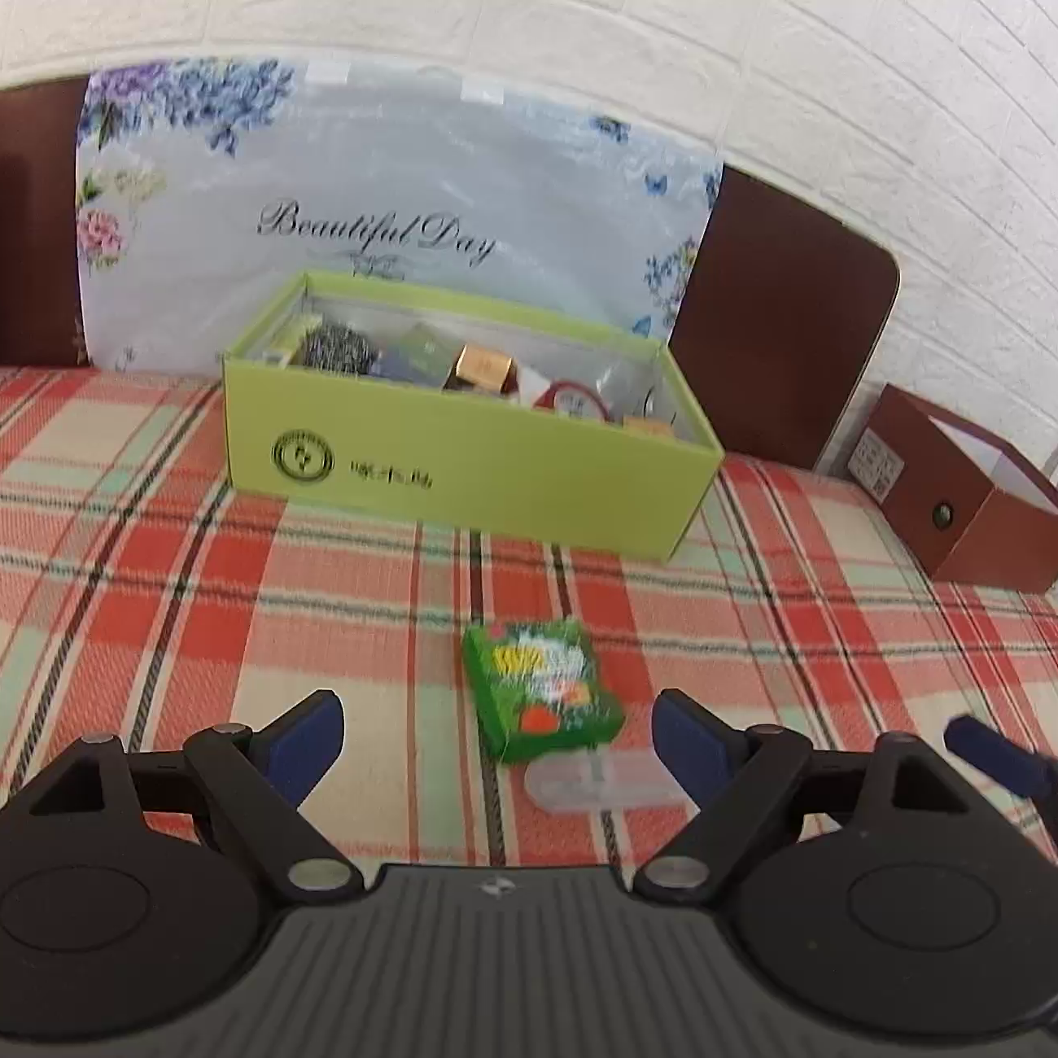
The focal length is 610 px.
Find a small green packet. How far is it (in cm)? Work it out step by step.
Pixel: (540, 688)
Opposite edges: (473, 700), (597, 671)
Size in the image = √((597 - 473)² + (700 - 671)²) = 127 px
Real size ≈ 5.9 cm
Distance = focal length × real size / size in the image = 610 × 5.9 / 127 = 28.3 cm
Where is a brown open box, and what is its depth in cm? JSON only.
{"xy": [985, 504], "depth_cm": 38.5}
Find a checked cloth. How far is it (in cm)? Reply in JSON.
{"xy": [98, 570], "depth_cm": 26.8}
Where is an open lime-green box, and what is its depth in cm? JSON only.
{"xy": [472, 463], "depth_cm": 32.4}
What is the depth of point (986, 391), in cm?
52.8
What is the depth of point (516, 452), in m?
0.319
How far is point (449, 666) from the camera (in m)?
0.282
